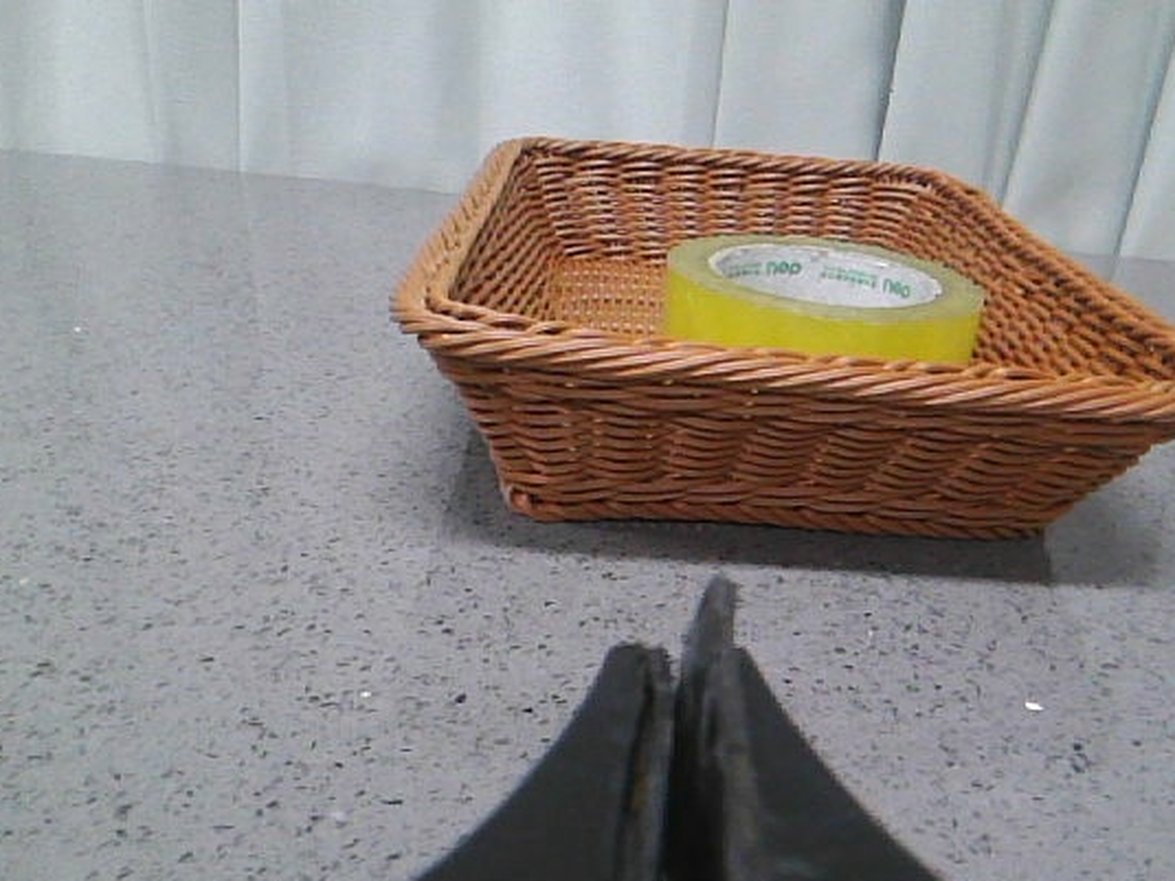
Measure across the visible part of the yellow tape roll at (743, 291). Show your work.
Real span ≈ 10.5 cm
Edges: (666, 282), (981, 310)
Apparent span = √((981 − 666)² + (310 − 282)²) = 316 px
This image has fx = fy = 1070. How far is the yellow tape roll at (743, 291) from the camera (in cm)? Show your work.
Distance from the camera = focal length × real span / apparent span = 1070 × 10.5 / 316 = 35.6 cm
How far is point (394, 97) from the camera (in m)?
0.72
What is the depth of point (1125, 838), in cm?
22.8
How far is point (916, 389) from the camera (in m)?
0.28
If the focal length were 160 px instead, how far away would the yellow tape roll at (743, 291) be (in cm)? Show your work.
Distance from the camera = focal length × real span / apparent span = 160 × 10.5 / 316 = 5.3 cm
